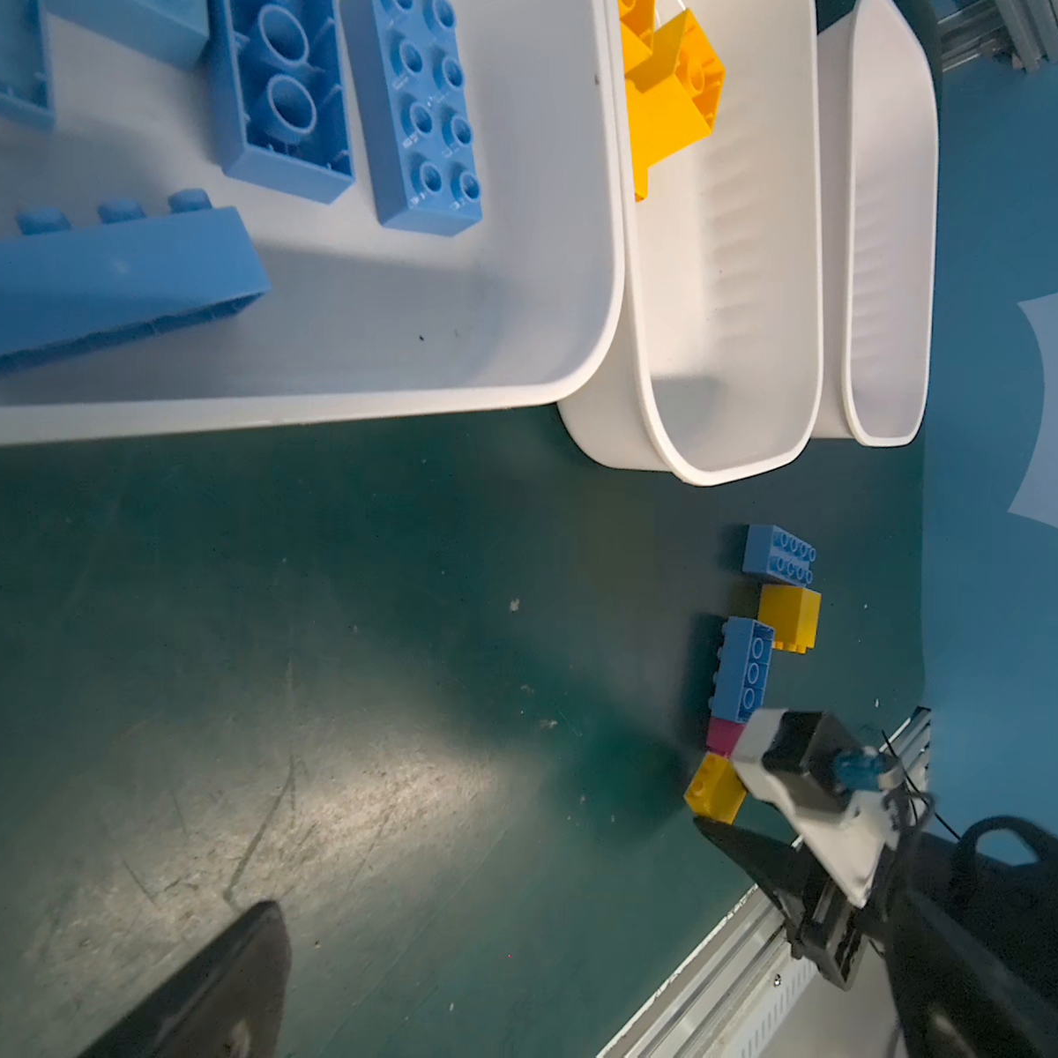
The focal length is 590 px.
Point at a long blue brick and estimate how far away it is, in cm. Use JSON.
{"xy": [276, 71], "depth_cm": 17.0}
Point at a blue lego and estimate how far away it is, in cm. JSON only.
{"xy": [64, 292], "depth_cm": 13.0}
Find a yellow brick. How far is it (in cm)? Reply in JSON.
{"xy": [787, 614], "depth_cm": 42.4}
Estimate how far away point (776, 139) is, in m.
0.305
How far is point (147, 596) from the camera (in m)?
0.173
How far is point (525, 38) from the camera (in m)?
0.205
